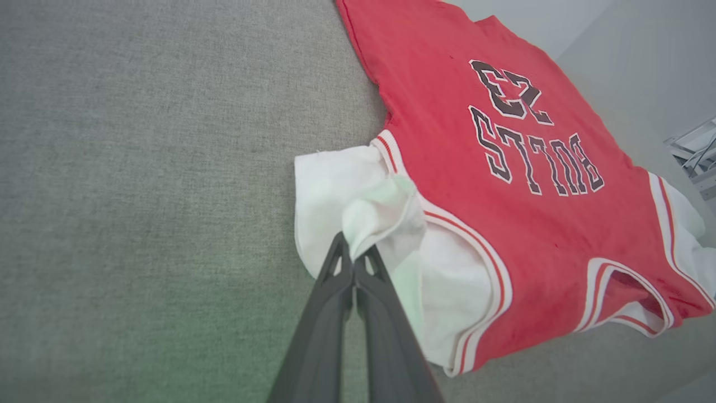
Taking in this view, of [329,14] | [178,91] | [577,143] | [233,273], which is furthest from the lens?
[577,143]

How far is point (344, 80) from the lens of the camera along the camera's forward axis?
0.197 metres

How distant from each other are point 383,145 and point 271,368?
128 millimetres

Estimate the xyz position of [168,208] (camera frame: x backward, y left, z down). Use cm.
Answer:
(-12.4, 8.8, -0.2)

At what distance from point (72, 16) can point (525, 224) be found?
320mm

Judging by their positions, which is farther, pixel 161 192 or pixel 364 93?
pixel 364 93

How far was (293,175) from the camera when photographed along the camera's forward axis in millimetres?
152

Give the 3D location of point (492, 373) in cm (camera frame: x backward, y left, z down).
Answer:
(-15.0, -7.4, 8.9)

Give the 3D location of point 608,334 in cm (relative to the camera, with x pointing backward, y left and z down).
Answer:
(-19.1, -18.1, 8.8)

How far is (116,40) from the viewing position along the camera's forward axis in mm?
151

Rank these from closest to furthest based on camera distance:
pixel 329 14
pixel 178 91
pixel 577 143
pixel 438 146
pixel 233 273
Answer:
pixel 233 273, pixel 178 91, pixel 438 146, pixel 329 14, pixel 577 143

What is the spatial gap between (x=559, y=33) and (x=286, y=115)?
75.3 cm

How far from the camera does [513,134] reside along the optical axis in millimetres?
238

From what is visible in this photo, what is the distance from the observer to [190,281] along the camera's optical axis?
11.7cm

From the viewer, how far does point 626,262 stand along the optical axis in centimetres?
22.2

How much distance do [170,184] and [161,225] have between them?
2.1 cm

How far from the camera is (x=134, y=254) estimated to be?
0.113m

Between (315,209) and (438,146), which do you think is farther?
(438,146)

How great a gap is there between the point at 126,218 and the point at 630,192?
0.422 meters

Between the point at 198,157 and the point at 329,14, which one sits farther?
the point at 329,14

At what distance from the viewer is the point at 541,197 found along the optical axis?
217 mm

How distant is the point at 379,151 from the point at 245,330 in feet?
0.379

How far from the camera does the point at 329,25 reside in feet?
0.738
